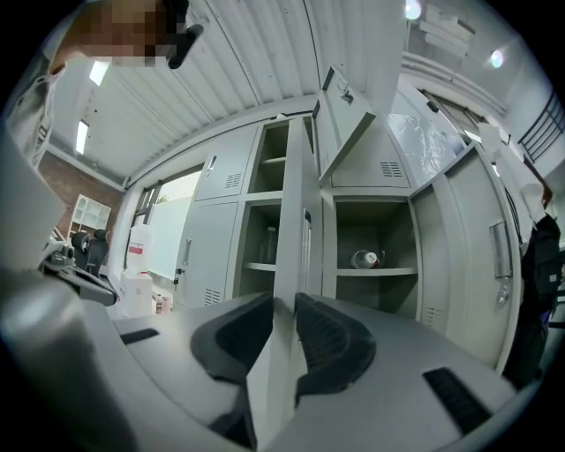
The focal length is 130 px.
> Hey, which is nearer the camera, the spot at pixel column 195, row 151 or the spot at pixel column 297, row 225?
spot at pixel column 297, row 225
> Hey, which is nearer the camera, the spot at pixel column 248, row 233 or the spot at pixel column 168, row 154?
spot at pixel column 248, row 233
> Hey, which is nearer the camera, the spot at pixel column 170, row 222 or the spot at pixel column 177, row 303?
spot at pixel column 177, row 303
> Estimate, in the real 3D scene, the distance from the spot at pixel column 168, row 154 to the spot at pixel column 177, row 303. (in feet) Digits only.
8.6
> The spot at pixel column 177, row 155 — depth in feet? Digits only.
5.7
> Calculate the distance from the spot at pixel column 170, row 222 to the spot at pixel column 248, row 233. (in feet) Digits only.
7.0
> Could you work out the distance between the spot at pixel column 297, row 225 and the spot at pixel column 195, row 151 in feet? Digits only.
7.7
